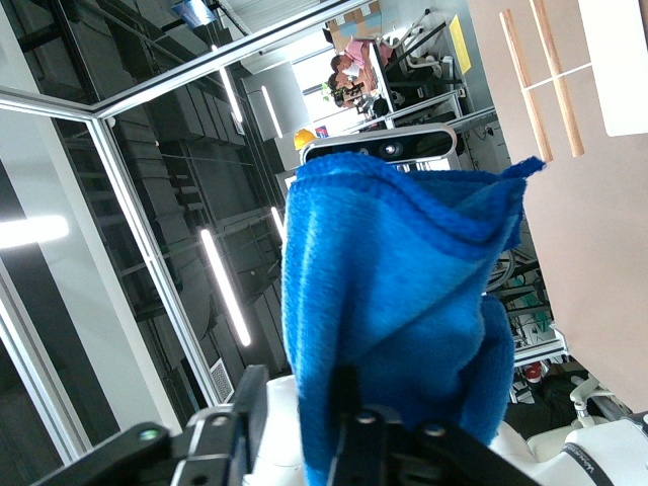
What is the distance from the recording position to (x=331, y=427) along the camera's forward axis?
128 mm

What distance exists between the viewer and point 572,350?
1151mm

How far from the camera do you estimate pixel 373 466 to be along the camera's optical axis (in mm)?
89

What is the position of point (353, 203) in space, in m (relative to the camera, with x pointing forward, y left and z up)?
(0.117, -0.008, 0.012)

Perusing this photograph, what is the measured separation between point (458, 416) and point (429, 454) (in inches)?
1.71

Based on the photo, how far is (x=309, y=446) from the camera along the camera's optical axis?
13.0 centimetres

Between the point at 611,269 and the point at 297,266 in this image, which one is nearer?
the point at 297,266

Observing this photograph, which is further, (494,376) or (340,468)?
(494,376)

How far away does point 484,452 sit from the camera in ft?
0.322

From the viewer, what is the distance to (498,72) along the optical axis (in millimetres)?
1028

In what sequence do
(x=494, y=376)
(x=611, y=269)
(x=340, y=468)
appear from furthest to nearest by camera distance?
(x=611, y=269) > (x=494, y=376) > (x=340, y=468)

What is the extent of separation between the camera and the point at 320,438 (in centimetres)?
12.7

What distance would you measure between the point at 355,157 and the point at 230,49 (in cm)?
101.7

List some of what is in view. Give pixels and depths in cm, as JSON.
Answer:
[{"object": "cloth", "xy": [405, 303], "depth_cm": 12.3}]

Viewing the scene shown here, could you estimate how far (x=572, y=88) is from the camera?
682 millimetres

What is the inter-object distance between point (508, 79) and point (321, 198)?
41.45 inches

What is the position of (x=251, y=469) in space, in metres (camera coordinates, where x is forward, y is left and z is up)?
(0.128, 0.025, -0.074)

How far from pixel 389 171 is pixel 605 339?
1032 millimetres
